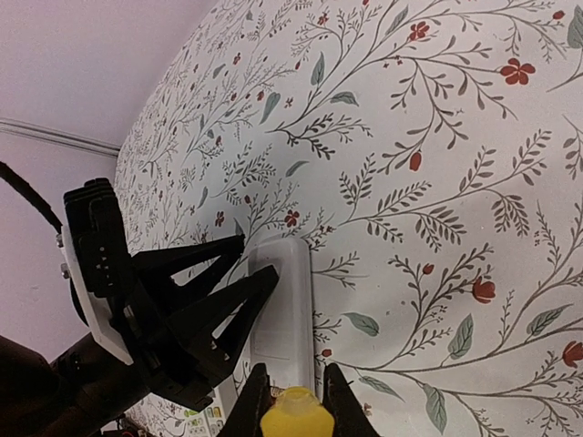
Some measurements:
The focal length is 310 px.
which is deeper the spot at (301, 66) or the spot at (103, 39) The spot at (103, 39).
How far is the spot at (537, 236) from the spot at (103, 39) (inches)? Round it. 30 in.
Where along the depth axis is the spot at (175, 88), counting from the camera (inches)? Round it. 20 in.
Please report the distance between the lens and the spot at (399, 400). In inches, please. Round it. 6 in.
